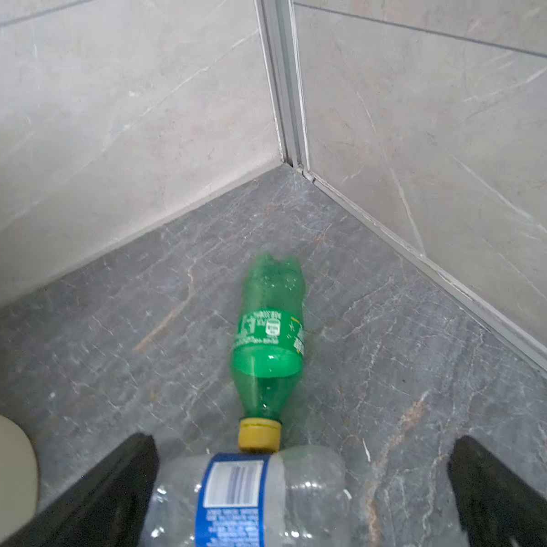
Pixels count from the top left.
How far is it, along the gripper's heading, from the fingertips to the green bottle at (268, 346)? 0.126 metres
Left or right of the gripper: the green bottle at (268, 346)? left
